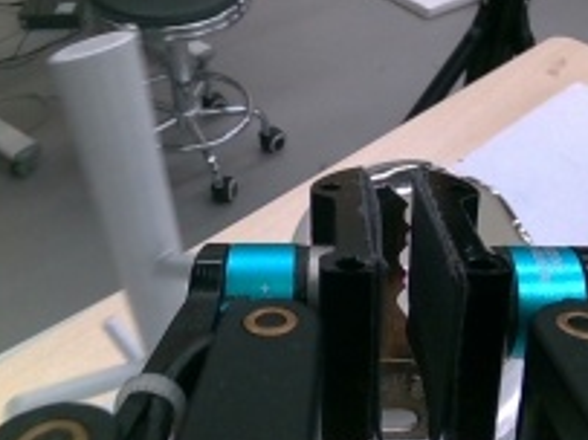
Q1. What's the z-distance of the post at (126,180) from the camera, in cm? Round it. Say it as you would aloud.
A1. Sixteen centimetres

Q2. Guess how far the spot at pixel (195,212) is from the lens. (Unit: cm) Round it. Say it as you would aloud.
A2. One hundred thirty-eight centimetres

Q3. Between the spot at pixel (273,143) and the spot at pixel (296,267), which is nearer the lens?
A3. The spot at pixel (296,267)

